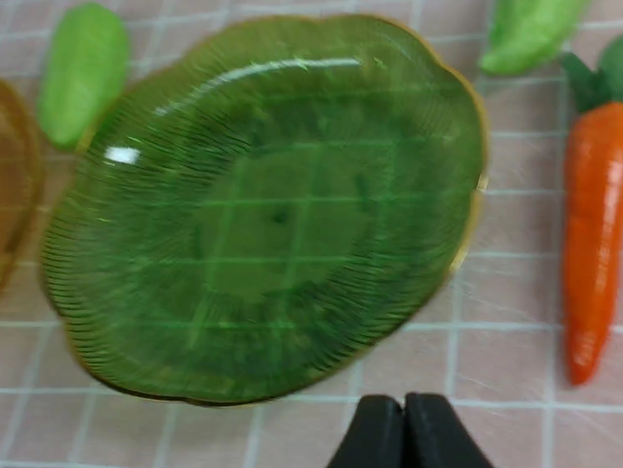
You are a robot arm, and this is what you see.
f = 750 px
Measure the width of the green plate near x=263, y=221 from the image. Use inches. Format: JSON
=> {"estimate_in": 9}
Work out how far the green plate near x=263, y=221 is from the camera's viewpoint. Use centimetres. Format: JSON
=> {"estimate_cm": 41}
